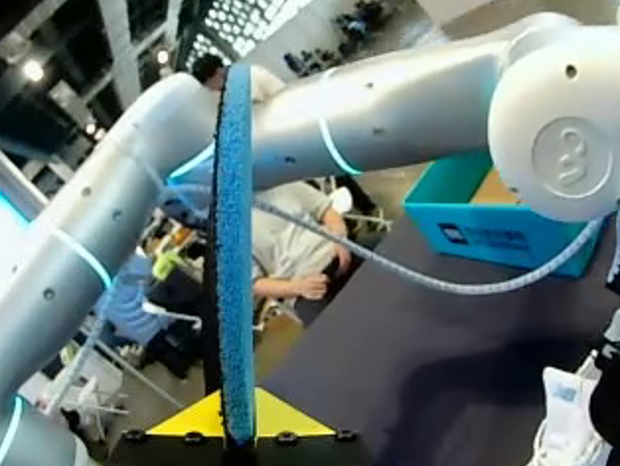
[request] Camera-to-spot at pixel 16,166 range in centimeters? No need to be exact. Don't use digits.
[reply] six hundred two centimetres
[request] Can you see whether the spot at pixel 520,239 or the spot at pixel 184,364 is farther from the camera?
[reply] the spot at pixel 184,364
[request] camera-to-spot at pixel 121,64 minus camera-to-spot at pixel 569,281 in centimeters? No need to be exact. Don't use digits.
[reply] six hundred nine centimetres
